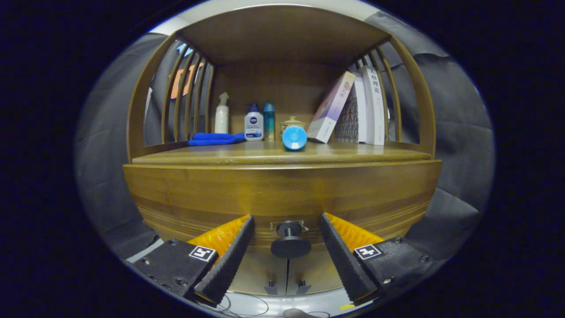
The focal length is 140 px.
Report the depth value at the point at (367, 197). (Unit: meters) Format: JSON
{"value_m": 0.147}

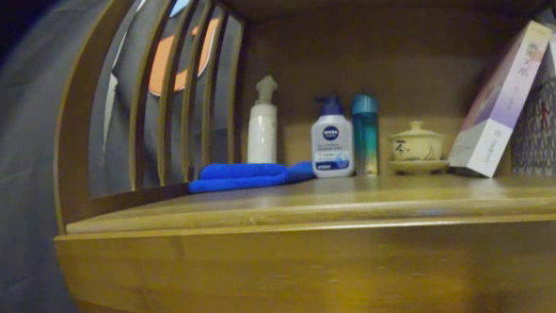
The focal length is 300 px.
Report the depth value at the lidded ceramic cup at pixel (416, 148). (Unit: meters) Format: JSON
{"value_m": 0.388}

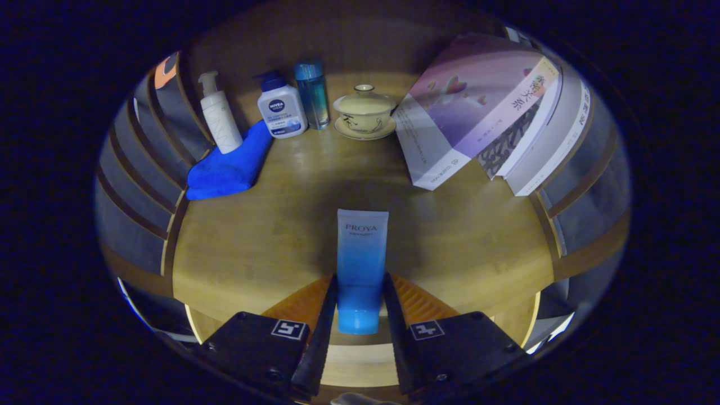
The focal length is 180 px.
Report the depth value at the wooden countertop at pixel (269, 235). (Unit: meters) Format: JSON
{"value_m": 0.178}

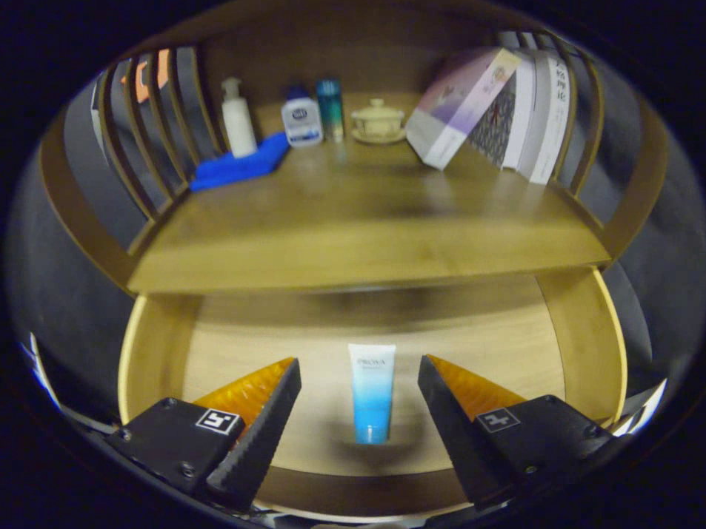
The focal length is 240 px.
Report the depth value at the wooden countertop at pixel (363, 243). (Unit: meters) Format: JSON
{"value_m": 0.157}

